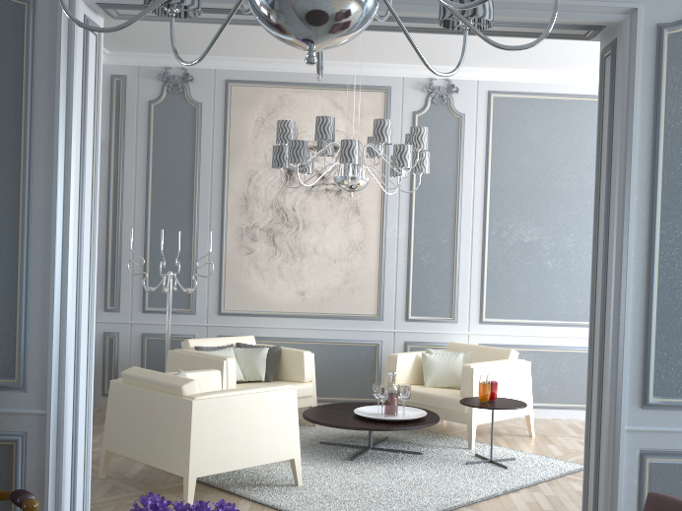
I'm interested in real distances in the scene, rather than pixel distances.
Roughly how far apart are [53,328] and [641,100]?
7.64ft

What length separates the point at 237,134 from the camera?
6.90 metres

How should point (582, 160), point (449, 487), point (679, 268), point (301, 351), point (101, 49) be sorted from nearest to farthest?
point (679, 268) → point (101, 49) → point (449, 487) → point (301, 351) → point (582, 160)

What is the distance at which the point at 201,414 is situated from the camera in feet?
14.1

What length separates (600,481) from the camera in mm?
3276

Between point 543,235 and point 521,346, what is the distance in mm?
892

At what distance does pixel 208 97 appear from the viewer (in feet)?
22.7

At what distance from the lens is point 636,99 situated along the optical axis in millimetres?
3197

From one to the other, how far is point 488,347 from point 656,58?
343cm

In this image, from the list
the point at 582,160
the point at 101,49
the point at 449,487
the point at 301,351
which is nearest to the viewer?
the point at 101,49

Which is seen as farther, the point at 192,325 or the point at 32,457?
the point at 192,325

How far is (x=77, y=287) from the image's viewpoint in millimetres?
3354

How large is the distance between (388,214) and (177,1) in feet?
16.8

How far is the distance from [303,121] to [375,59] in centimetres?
75

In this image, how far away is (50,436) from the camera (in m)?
3.27

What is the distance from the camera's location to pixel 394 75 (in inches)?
270

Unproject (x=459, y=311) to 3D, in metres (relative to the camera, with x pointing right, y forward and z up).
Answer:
(0.94, 6.86, -0.44)

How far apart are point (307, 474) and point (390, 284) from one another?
224cm

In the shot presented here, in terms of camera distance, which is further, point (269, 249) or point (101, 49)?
point (269, 249)

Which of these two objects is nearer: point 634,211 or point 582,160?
point 634,211

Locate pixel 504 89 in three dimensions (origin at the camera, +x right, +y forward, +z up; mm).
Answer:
(1286, 6839, 1314)

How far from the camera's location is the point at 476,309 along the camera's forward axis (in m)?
6.86

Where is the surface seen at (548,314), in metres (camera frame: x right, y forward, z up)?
(1.65, 6.84, -0.47)
